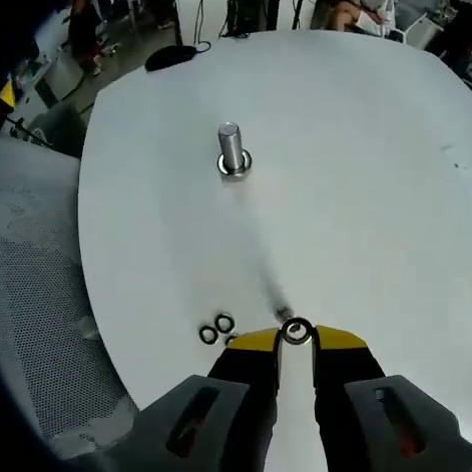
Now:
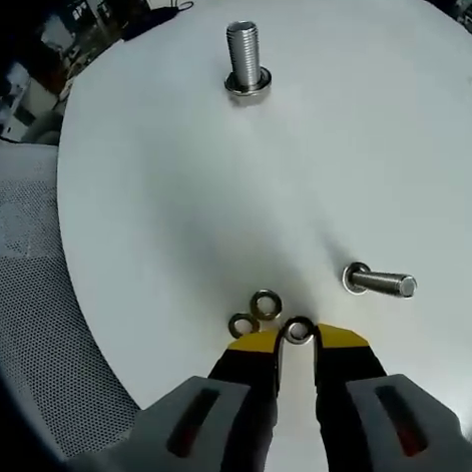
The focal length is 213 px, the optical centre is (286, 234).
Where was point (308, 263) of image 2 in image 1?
[255, 301]
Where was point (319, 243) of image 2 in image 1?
[264, 290]
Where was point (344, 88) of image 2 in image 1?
[309, 170]
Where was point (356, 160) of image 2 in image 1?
[302, 235]
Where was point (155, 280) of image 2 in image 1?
[155, 295]
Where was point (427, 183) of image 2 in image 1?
[360, 254]
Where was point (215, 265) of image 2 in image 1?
[197, 293]
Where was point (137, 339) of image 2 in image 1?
[135, 332]
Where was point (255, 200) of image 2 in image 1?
[227, 256]
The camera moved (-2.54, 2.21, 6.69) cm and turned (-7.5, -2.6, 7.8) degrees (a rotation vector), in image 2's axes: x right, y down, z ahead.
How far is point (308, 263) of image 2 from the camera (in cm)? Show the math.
Match in image 1: (255, 301)
Lens distortion: small
Without the rotation = (255, 301) rotated by (7.5, 2.6, -7.8) degrees = (273, 274)
Parallax in x = 273 - 308 = -35 px
Pixels from centre = 273 - 286 = -13 px
Depth = (focal length * move right - pixels from centre * move ahead) / parallax = (213 * (-2.54) - (-13) * 6.69) / (-35) = (-541.02 - (-86.97)) / (-35) = -454.05 / (-35) = 13.0 cm
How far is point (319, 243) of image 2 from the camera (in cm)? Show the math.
Match in image 1: (264, 290)
Lens distortion: small
Without the rotation = (264, 290) rotated by (7.5, 2.6, -7.8) degrees = (280, 263)
Parallax in x = 280 - 319 = -39 px
Pixels from centre = 280 - 286 = -6 px
Depth = (focal length * move right - pixels from centre * move ahead) / parallax = (213 * (-2.54) - (-6) * 6.69) / (-39) = (-541.02 - (-40.14)) / (-39) = -500.88 / (-39) = 12.8 cm
